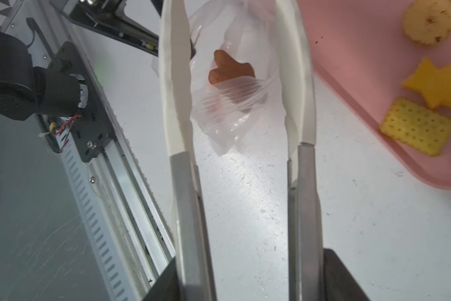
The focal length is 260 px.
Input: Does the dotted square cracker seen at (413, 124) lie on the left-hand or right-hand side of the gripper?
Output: right
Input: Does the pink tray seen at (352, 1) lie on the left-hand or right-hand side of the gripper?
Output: right
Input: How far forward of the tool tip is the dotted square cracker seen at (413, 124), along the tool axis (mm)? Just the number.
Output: 127
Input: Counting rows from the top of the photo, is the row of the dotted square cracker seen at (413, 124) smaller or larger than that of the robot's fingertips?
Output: smaller
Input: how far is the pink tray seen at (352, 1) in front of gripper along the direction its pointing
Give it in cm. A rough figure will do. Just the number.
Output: 21
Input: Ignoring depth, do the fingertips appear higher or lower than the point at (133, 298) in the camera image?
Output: higher
